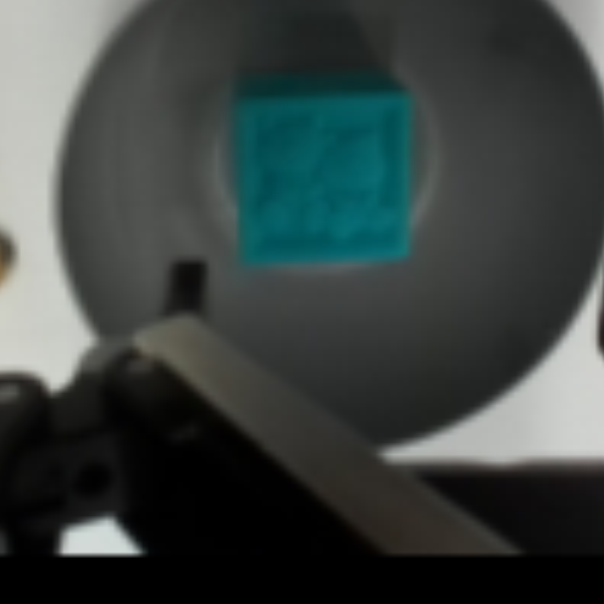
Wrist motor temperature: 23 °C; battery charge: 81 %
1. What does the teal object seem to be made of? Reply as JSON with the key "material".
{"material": "plastic"}
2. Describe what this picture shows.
A teal block with a patterned face sits in a round, dark grey dish on a pale surface, with part of a dark gripper in the foreground.
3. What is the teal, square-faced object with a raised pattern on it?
A block or cube
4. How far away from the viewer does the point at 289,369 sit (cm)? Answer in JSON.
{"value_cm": 28.3}
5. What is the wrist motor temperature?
23 °C
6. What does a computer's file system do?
It organises how files are stored, named and found on a storage device.
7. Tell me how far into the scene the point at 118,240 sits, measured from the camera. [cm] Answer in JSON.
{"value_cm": 25.3}
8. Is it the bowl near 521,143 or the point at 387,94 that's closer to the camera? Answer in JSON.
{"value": "point at 387,94"}
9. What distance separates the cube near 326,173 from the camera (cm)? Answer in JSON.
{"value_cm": 22.7}
